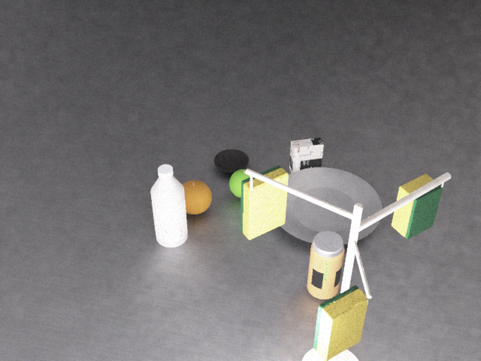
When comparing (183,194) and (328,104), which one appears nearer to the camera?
(183,194)

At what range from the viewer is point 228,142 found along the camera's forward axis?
170.4 centimetres

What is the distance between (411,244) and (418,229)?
38.3 cm

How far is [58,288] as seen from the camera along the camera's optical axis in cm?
135.3

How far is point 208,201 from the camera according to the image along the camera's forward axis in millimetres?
1481

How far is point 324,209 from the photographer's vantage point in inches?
59.72

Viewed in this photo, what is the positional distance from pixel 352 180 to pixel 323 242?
0.353 meters

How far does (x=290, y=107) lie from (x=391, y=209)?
88.1cm

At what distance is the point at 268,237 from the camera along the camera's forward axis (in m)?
1.458

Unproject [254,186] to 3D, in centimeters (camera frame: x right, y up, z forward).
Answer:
(2.1, -1.0, 100.4)

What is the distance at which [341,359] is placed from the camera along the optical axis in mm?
1213

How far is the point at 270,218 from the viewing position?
1.069 meters

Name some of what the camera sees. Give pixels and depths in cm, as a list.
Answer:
- sponge (340, 323): 89.2 cm
- jar (325, 265): 125.7 cm

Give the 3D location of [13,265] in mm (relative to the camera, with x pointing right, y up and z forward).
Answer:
(-476, -179, 1398)

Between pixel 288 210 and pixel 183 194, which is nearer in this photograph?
pixel 183 194

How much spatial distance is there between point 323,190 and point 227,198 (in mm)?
226

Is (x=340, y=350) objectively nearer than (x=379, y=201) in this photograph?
Yes

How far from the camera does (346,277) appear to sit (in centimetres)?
101.8
